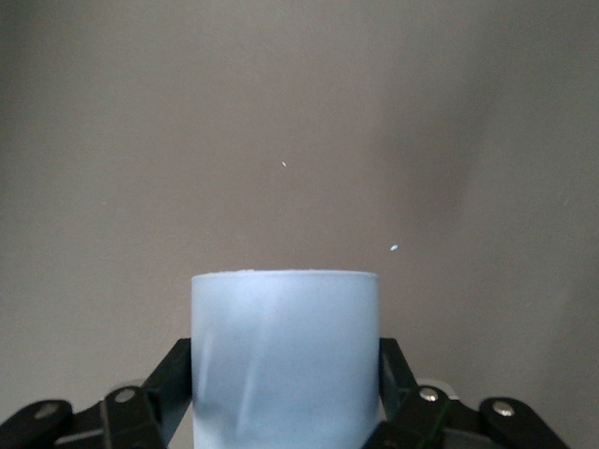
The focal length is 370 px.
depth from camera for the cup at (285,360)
about 11.3 centimeters

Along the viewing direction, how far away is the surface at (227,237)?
about 41.1 centimeters

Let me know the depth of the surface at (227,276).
about 11.9 centimeters

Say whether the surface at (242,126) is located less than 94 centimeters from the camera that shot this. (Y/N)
Y

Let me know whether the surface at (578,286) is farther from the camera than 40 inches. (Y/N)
N

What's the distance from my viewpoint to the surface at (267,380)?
about 11.4 centimeters

